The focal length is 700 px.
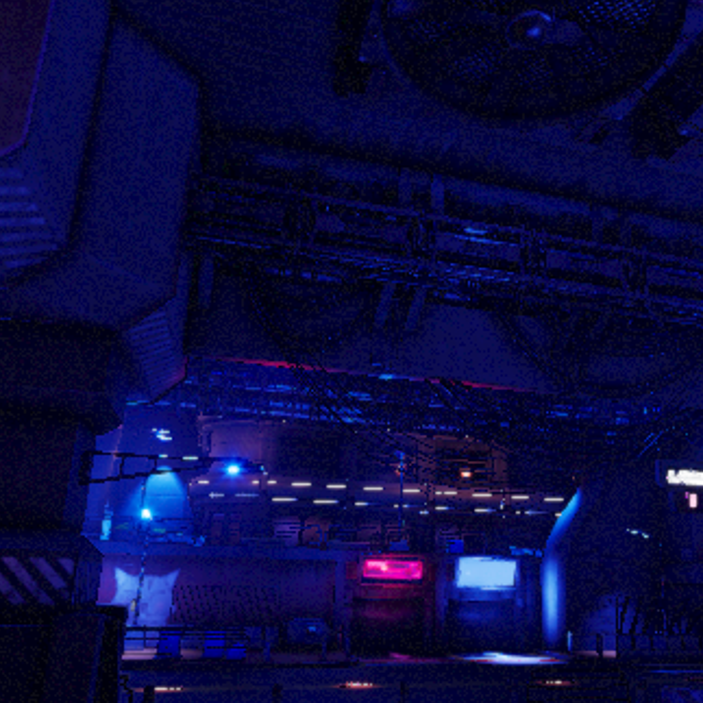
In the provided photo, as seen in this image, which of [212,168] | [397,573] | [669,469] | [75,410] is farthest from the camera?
[397,573]

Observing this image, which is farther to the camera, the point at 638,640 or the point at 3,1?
the point at 638,640

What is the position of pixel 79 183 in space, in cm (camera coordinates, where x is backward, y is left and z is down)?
(-1173, 419, -261)

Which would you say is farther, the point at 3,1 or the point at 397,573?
the point at 397,573

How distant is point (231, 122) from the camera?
15.6 m

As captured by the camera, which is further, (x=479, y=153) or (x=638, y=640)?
(x=638, y=640)

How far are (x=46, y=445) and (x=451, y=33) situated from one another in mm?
9718

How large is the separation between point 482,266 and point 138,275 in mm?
7014

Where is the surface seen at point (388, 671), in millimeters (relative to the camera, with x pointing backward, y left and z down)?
(-27015, -1596, 12703)

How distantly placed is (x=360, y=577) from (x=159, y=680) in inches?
504

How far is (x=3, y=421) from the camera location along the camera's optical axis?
41.0 ft

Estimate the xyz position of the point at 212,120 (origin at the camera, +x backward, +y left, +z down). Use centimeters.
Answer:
(-1561, 286, -490)

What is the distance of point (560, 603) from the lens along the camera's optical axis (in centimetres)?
3452

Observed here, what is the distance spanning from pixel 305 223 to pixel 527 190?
6.13m

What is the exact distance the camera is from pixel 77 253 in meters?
11.6

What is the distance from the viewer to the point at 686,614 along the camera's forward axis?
109ft

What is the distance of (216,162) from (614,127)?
8565mm

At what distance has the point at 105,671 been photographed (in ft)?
40.4

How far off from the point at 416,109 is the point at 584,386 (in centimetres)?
927

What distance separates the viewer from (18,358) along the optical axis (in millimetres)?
12387

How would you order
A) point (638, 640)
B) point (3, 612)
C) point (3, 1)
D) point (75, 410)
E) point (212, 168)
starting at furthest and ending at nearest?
point (638, 640) → point (212, 168) → point (75, 410) → point (3, 612) → point (3, 1)

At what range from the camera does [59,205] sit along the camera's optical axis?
10.7 metres

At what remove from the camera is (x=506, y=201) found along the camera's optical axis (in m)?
16.9
